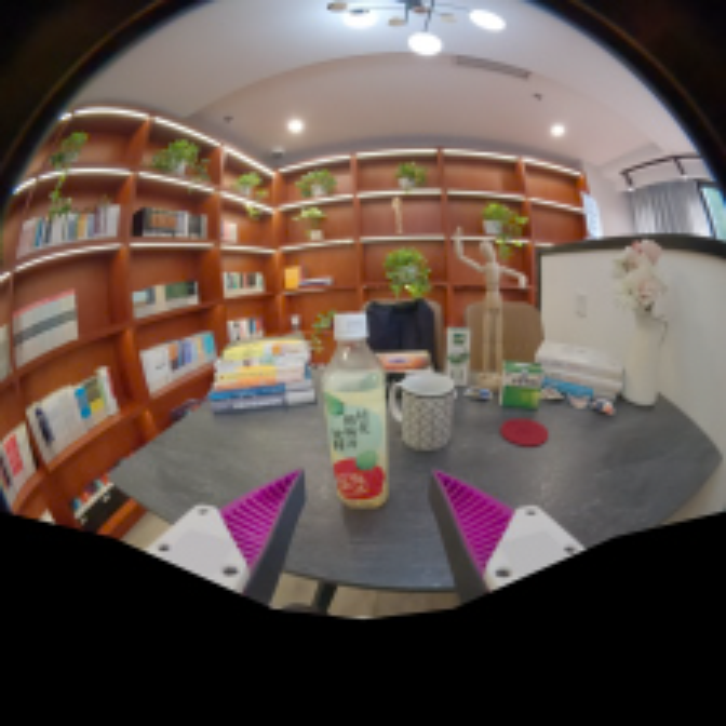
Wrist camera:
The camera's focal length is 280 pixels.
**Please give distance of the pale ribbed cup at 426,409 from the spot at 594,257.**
approximately 963 mm

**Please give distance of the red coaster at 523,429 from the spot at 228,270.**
approximately 2449 mm

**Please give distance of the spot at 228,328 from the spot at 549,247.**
approximately 2287 mm

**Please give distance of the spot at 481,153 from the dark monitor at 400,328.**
approximately 2063 mm

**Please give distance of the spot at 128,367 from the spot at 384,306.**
approximately 1425 mm

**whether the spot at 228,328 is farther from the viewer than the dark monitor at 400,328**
yes

